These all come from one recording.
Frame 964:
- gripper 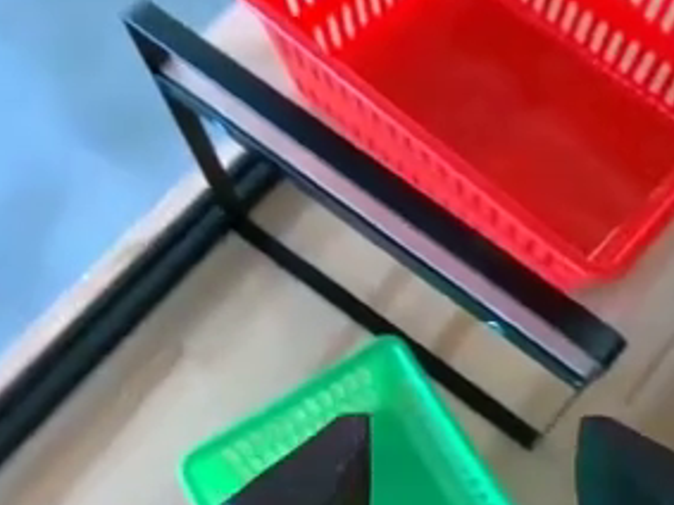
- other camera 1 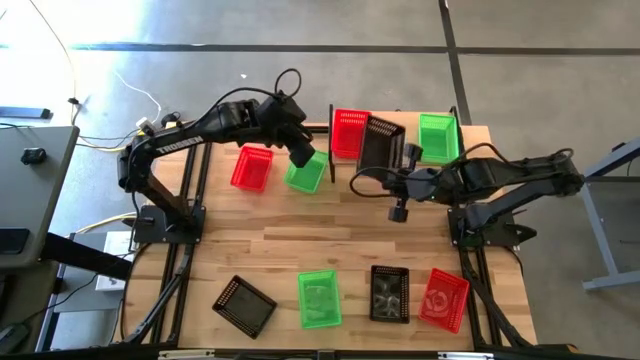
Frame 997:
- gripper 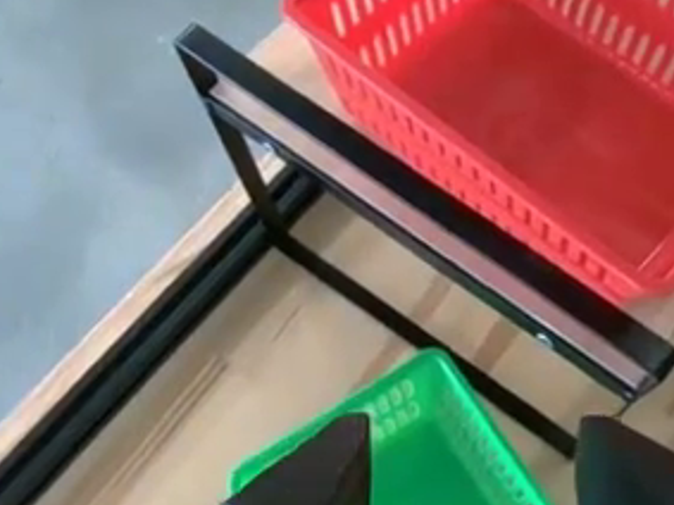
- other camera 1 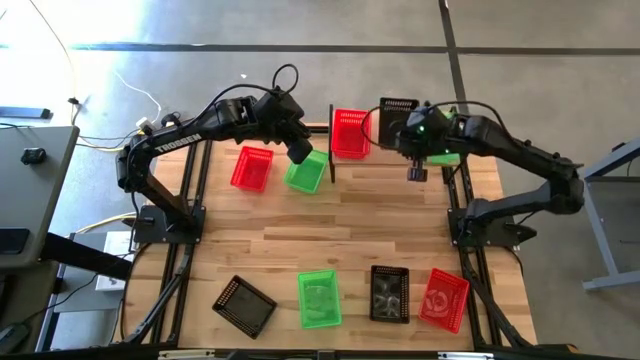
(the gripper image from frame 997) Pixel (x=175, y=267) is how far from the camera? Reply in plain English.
Roughly 17.0 inches.

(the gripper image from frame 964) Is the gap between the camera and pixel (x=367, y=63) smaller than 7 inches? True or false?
false

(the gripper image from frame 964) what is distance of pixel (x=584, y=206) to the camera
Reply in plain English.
Approximately 11.0 inches.

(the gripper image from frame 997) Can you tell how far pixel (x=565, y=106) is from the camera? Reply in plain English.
Maybe 12.4 inches.

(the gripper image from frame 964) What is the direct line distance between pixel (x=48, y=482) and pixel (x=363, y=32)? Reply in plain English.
Roughly 10.4 inches in a straight line.

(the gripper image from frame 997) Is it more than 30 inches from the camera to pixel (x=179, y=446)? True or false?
false

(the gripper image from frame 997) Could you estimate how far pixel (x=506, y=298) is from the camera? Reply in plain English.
10.1 inches.

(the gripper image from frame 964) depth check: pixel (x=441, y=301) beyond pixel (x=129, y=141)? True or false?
false

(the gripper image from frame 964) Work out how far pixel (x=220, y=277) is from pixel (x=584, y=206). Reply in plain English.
That's roughly 8.6 inches.

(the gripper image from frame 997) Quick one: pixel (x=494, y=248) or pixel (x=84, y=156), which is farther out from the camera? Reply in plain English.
My answer is pixel (x=84, y=156).

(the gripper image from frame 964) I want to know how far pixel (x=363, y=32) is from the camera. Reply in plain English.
The camera is 12.5 inches from pixel (x=363, y=32).

